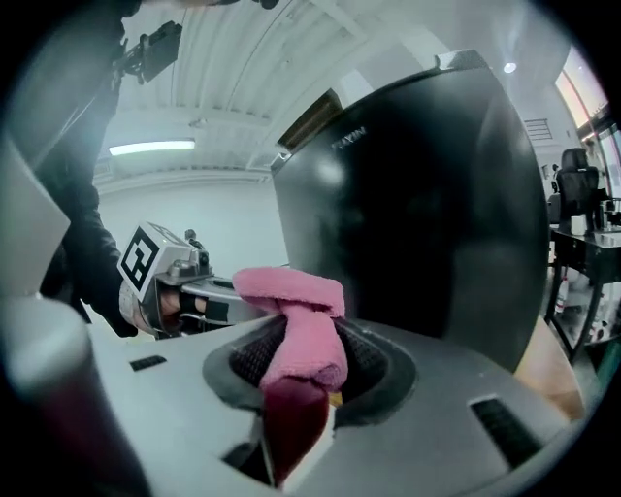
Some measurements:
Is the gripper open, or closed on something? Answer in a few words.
Closed on something pink
Which is further off, the cloth at <292, 290> or the point at <253, 189>?
the point at <253, 189>
From the camera, how far is the point at <277, 248>?
3.81 meters
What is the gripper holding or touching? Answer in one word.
Cloth
Find the real distance, not the image one, between the cloth at <292, 290> and the point at <178, 191>.
3.63 meters
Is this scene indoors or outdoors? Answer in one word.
Indoors
